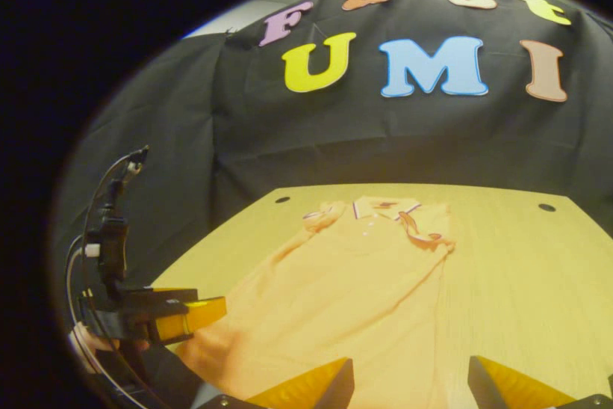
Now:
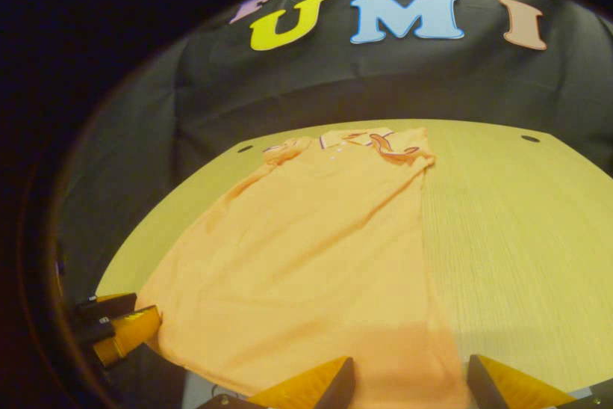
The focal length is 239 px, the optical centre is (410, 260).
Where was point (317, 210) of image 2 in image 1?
[353, 292]
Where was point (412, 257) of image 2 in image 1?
[426, 343]
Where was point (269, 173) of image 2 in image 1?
[308, 240]
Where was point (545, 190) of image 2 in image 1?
[548, 273]
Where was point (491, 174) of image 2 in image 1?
[502, 259]
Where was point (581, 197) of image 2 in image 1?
[581, 277]
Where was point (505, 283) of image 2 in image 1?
hidden
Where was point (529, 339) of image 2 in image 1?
hidden
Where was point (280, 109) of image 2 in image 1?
[315, 162]
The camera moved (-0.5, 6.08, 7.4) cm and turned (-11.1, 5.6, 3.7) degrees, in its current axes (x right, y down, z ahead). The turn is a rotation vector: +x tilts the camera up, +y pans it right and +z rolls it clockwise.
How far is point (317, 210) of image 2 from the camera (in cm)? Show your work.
Match in image 1: (353, 292)
Lens distortion: too large to triangulate
Estimated depth ≈ 26.4 cm
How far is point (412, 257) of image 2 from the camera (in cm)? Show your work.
Match in image 1: (426, 343)
Lens distortion: too large to triangulate
Estimated depth ≈ 21.5 cm
